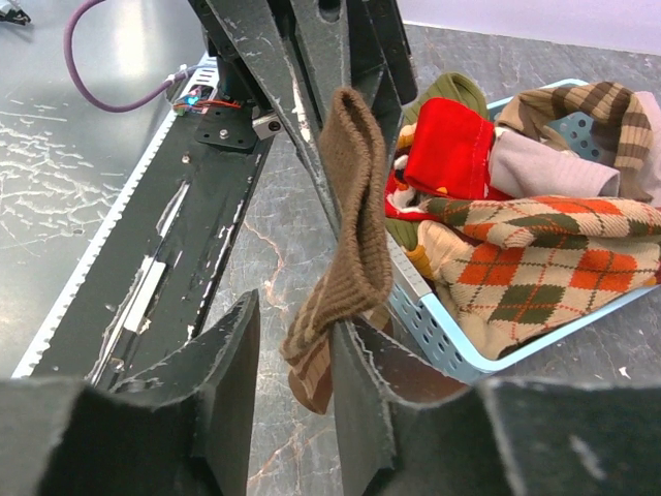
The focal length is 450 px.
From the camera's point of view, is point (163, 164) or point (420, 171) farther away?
point (163, 164)

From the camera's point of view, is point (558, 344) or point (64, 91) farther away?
point (64, 91)

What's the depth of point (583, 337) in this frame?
about 39.7 cm

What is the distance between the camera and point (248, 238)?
about 43.2 cm

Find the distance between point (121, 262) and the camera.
about 40.1 cm

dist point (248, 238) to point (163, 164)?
about 13.6 cm

